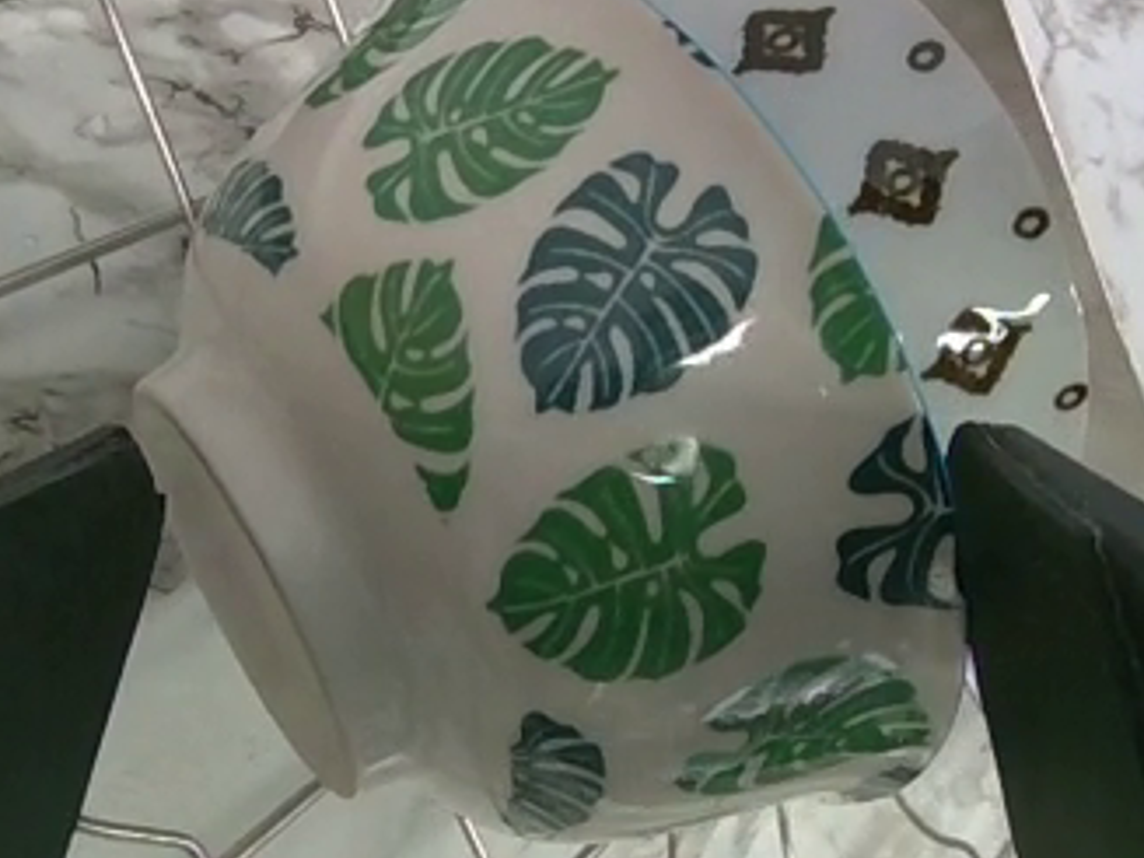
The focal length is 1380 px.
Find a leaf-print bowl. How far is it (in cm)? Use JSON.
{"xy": [533, 418], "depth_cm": 13.4}
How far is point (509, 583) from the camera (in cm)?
13.5
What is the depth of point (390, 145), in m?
0.148
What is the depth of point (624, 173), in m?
0.138
